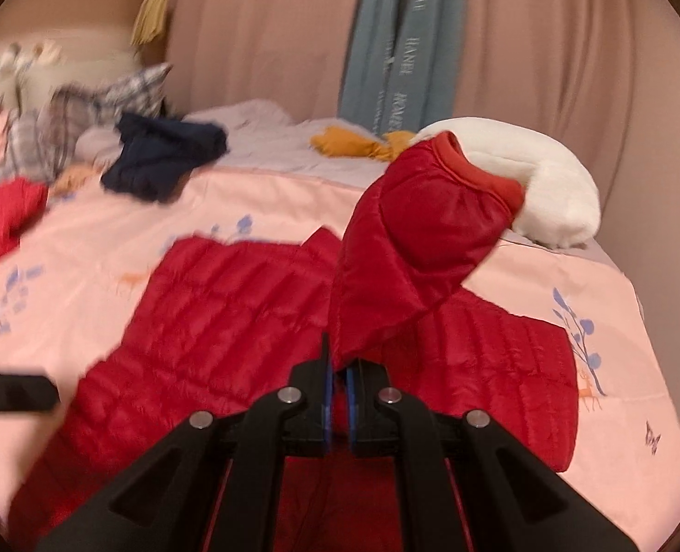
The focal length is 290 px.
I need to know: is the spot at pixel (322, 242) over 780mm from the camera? no
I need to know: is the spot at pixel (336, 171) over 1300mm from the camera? no
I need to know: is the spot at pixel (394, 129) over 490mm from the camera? yes
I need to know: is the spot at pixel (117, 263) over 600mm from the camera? no
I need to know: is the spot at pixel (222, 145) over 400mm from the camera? yes
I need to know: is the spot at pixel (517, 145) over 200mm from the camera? yes
